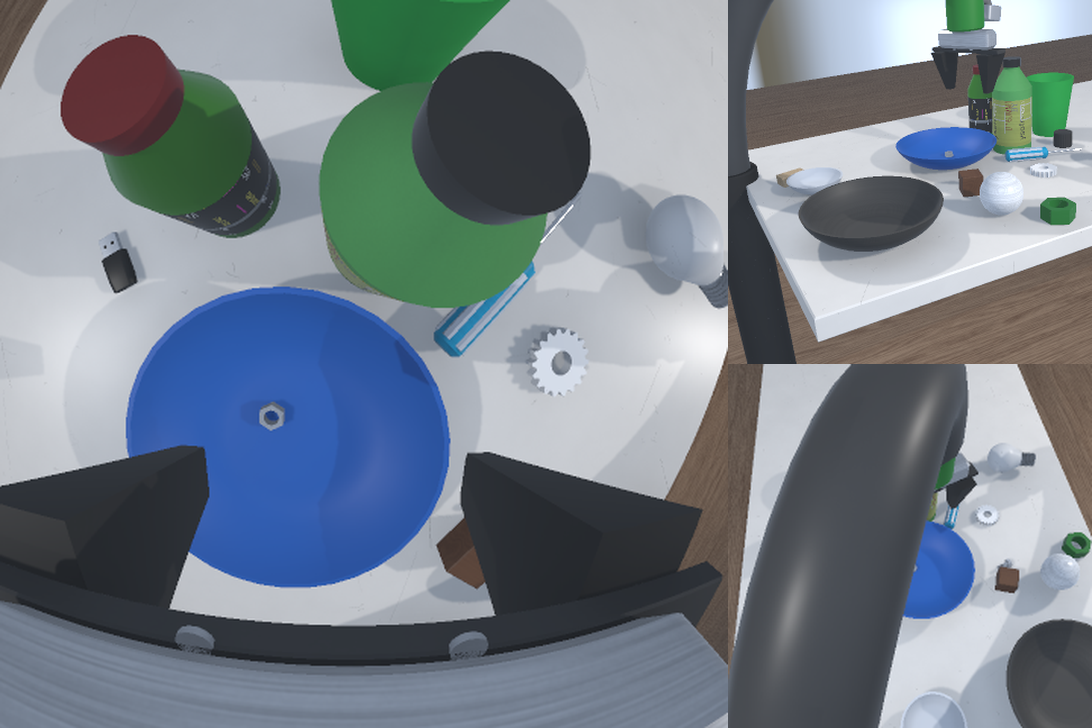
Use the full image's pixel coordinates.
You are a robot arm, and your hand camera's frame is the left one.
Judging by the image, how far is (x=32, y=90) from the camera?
0.547ft

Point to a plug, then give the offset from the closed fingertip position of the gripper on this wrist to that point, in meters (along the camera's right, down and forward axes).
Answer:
[117, 263], offset (-0.128, -0.087, 0.083)

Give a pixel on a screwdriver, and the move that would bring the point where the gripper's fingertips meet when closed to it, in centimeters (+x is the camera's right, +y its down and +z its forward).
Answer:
(483, 314), offset (6.9, -5.6, 9.4)

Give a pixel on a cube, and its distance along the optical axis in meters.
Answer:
(461,555), 0.221 meters

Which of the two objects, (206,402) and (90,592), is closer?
(90,592)

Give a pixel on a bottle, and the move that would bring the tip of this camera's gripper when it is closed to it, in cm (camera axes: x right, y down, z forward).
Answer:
(472, 159), offset (2.5, -6.2, -5.2)

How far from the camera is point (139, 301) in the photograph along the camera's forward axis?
20.5 centimetres

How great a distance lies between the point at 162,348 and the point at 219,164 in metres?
0.104

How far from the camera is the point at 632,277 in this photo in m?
0.224

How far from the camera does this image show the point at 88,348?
0.208 m

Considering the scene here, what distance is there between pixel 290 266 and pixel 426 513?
15.0 cm

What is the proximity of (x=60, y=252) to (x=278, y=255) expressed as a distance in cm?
14.2

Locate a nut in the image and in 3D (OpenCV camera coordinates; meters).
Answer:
[266, 420], at (-0.053, 0.031, 0.216)

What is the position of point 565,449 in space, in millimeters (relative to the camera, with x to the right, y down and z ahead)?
(134, 56, 244)

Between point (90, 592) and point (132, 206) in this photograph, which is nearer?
point (90, 592)

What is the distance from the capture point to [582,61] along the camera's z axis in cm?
19.3

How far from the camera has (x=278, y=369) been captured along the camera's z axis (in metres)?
0.215

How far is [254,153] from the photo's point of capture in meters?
0.127

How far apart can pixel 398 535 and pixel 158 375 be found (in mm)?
154

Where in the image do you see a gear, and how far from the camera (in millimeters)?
(548,352), 220 millimeters

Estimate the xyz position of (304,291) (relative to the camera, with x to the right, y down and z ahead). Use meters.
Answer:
(-0.027, -0.032, 0.178)

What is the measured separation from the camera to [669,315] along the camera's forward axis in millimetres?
232
